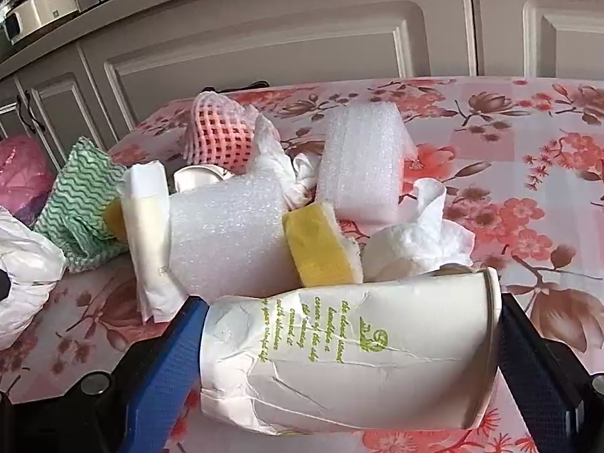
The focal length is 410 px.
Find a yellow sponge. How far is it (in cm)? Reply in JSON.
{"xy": [319, 249], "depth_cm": 19.2}
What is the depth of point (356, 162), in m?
0.275
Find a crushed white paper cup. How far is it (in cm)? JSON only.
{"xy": [351, 355], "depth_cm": 10.7}
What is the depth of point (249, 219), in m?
0.212
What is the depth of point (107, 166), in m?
0.300
